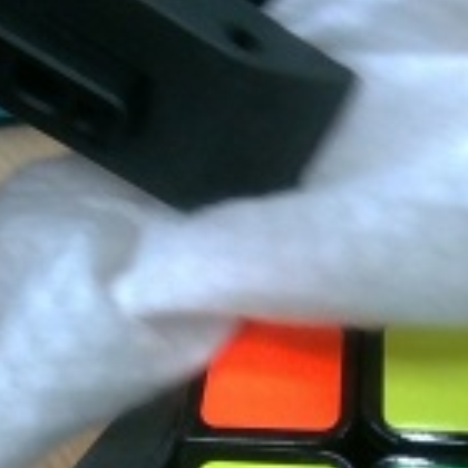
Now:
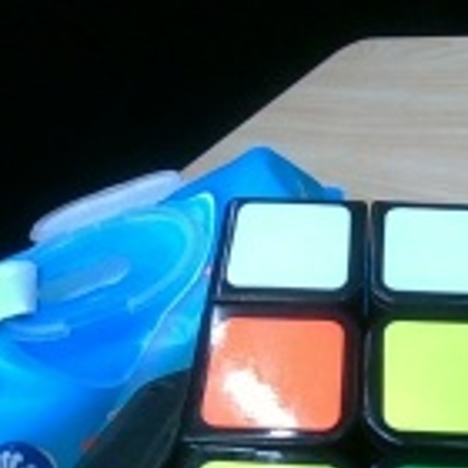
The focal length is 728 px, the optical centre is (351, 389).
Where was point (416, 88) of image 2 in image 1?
out of view
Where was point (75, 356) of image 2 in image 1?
out of view
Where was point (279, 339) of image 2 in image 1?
moved
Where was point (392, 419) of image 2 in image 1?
moved
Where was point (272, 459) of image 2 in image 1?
moved
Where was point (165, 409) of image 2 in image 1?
on the gripper
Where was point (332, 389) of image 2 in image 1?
moved
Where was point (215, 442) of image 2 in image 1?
on the gripper
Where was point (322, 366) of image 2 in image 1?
moved
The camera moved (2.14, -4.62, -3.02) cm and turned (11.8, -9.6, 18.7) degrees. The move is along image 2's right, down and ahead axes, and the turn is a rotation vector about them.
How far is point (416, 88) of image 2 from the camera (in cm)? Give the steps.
Same point in image 1: out of view, so can't triangulate
Estimated depth ≈ 50.3 cm
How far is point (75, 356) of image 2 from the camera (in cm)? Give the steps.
Same point in image 1: out of view, so can't triangulate
Estimated depth ≈ 29.8 cm
